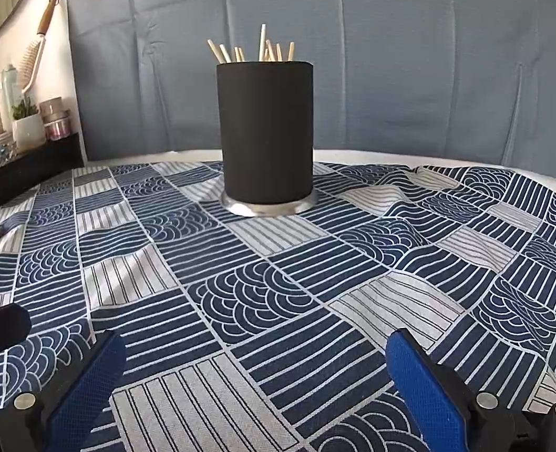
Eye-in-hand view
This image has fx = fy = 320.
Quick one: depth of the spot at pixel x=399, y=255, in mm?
approx. 270 mm
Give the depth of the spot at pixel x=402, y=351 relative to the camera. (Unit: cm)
approx. 9.8 cm
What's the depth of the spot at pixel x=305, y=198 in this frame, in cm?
approx. 36.8 cm
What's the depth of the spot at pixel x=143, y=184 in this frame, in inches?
approx. 17.8 in
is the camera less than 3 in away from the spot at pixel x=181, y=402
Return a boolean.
false
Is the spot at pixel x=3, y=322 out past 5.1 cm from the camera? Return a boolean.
true
